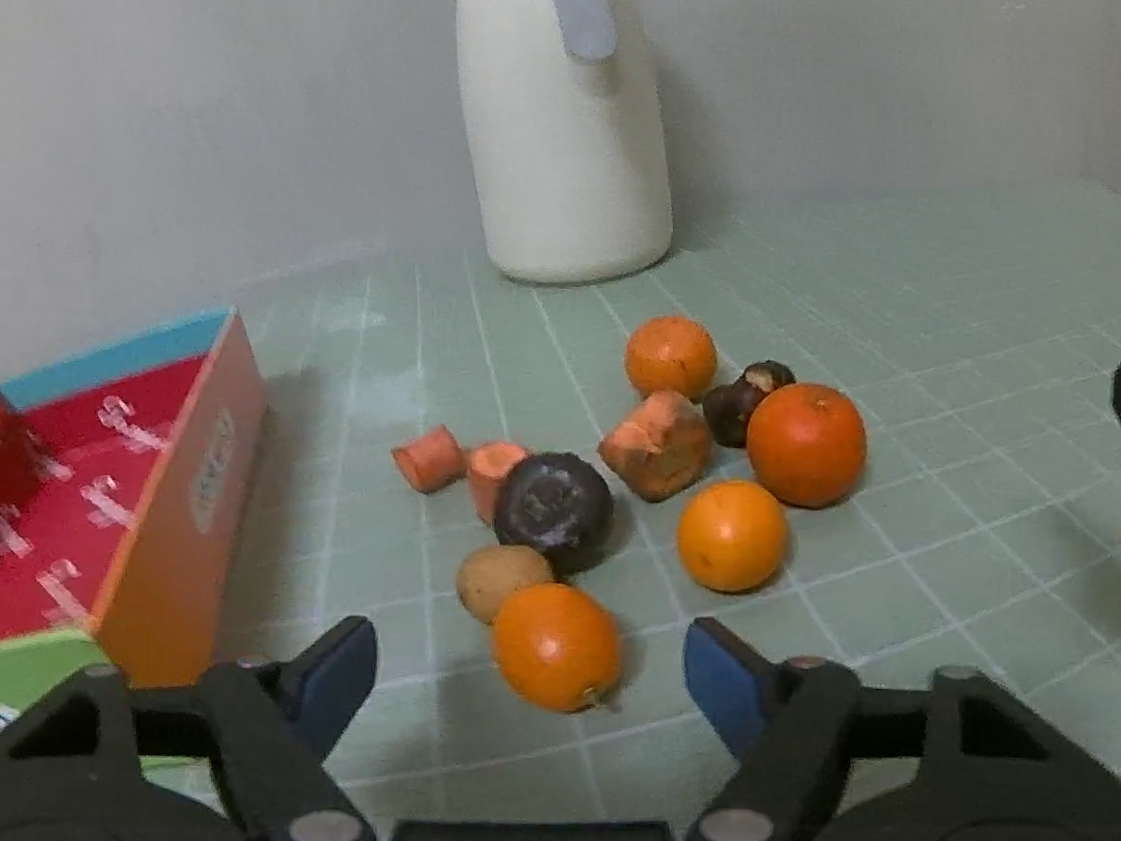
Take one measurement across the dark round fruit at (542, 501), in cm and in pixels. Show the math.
Actual size ≈ 3.7 cm
Edges: (503, 480), (608, 537)
Size in the image = sqrt((608 - 503)^2 + (537 - 480)^2) = 119 px
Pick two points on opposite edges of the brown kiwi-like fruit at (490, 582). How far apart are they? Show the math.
Actual size ≈ 2.5 cm
Edges: (461, 602), (537, 552)
Size in the image = sqrt((537 - 461)^2 + (602 - 552)^2) = 91 px
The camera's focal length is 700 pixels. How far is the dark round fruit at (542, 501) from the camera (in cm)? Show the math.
Distance = focal length * actual size / size in the image = 700 * 3.7 / 119 = 21.8 cm
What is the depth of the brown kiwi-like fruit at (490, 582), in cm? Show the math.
Distance = focal length * actual size / size in the image = 700 * 2.5 / 91 = 19.2 cm
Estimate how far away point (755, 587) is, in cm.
20.0
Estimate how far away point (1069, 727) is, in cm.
13.2
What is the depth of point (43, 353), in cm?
53.9
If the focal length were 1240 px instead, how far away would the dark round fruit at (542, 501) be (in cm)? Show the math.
Distance = focal length * actual size / size in the image = 1240 * 3.7 / 119 = 38.6 cm
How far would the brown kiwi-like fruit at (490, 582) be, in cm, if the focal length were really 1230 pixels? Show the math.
Distance = focal length * actual size / size in the image = 1230 * 2.5 / 91 = 33.8 cm
